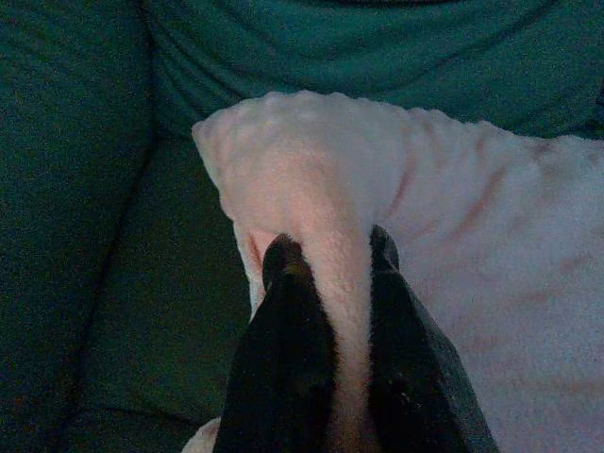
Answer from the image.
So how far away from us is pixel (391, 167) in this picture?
12.8 centimeters.

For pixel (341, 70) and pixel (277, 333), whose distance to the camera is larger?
Pixel (341, 70).

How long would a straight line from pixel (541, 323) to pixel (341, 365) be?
6.9 centimeters.

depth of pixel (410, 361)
5.9 centimeters.

